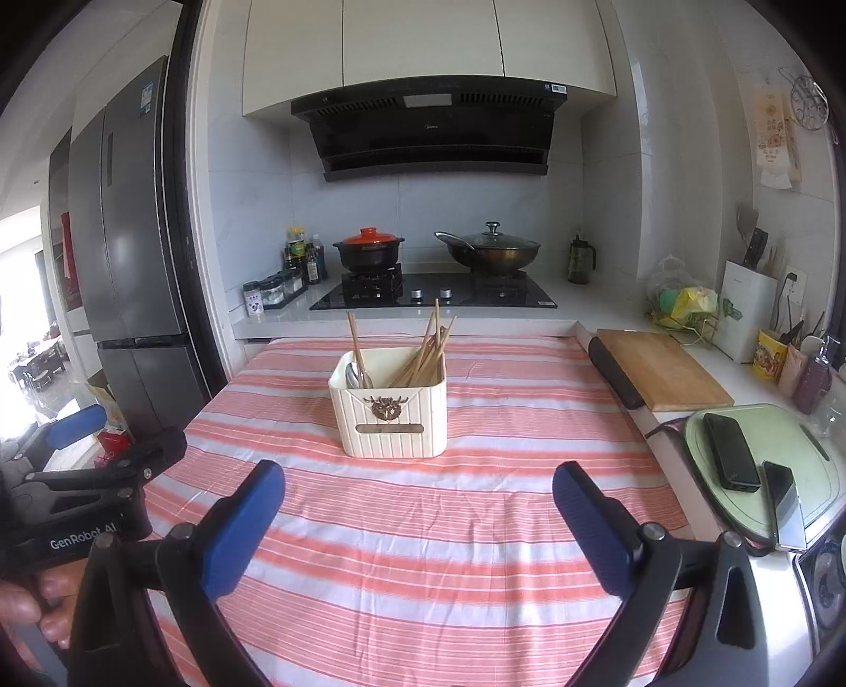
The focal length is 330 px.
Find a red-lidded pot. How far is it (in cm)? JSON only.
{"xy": [371, 251], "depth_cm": 101.7}
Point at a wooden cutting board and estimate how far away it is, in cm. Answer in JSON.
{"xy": [662, 370], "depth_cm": 50.4}
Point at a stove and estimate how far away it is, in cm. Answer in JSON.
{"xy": [383, 289], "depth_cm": 106.7}
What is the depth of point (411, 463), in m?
0.467
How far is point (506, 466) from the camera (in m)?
0.443
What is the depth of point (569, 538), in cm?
32.5
